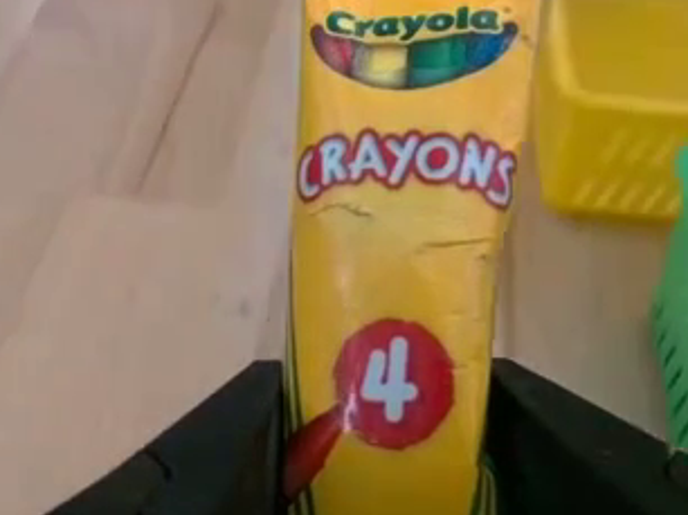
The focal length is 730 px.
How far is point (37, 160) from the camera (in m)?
0.244
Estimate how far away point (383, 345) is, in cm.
8.3
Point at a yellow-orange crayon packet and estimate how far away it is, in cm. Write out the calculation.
Position in the image: (419, 41)
Edges: (292, 300), (494, 313)
Apparent size = √((494 - 292)² + (313 - 300)²) = 202 px
Actual size ≈ 2.4 cm
Depth = focal length × actual size / apparent size = 730 × 2.4 / 202 = 8.7 cm
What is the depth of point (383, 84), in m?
0.085
